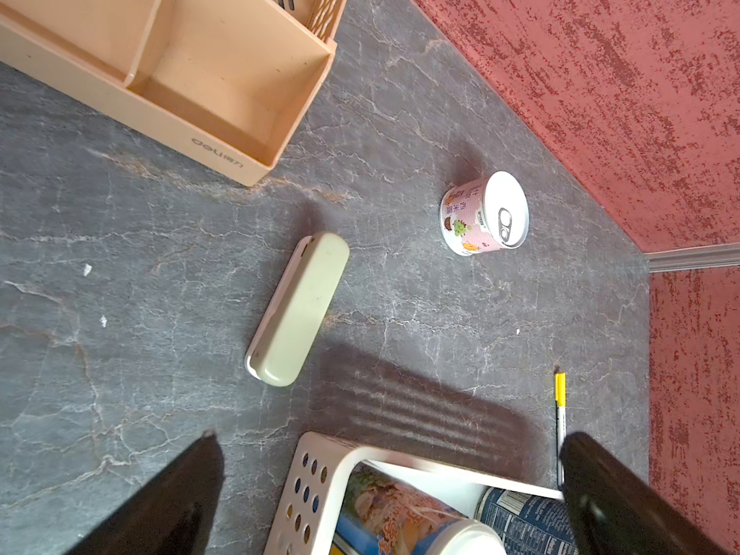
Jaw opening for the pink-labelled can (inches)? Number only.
3.7
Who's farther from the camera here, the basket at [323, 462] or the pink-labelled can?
pink-labelled can
